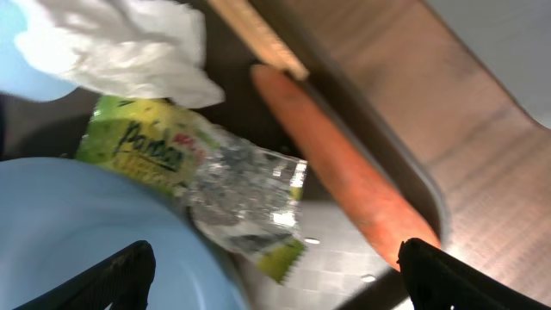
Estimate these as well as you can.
How would the gripper need to translate, in its own coordinates, for its tips to touch the tissue near column 121, row 46?
=> left by 75 mm, up by 60 mm and forward by 74 mm
Are you pointing at the carrot near column 387, row 220 closely enough that the miss is under 22 mm?
=> no
What is the distance between the camera and the carrot near column 387, row 220?
=> 132 mm
